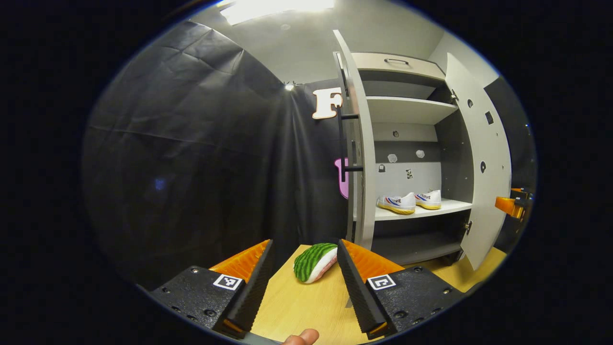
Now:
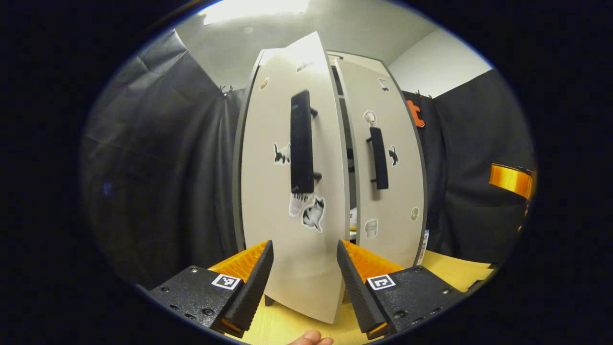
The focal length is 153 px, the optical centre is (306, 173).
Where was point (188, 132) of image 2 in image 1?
[268, 126]
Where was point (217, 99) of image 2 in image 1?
[285, 95]
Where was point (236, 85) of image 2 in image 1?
[297, 80]
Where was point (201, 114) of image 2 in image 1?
[276, 110]
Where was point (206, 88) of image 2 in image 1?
[273, 85]
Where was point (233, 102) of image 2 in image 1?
[301, 97]
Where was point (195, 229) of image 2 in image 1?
[277, 216]
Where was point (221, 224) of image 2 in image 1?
[299, 211]
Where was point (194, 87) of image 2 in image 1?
[264, 85]
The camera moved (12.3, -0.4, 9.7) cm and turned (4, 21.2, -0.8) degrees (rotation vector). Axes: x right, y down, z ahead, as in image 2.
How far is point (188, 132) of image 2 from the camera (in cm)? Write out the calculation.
Match in image 1: (268, 126)
Lens distortion: too large to triangulate
Depth ≈ 57.6 cm
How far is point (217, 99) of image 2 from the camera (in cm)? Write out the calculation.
Match in image 1: (285, 95)
Lens distortion: too large to triangulate
Depth ≈ 84.7 cm
